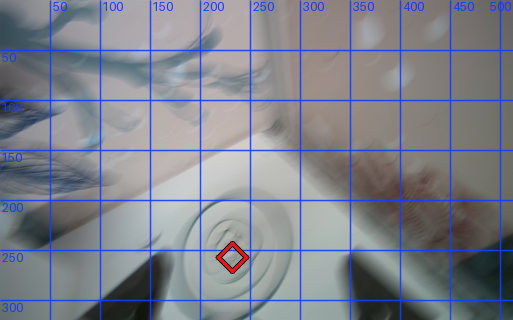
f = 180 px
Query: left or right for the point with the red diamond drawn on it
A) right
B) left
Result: B
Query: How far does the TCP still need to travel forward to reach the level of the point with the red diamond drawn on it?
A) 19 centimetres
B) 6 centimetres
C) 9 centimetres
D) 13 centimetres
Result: D
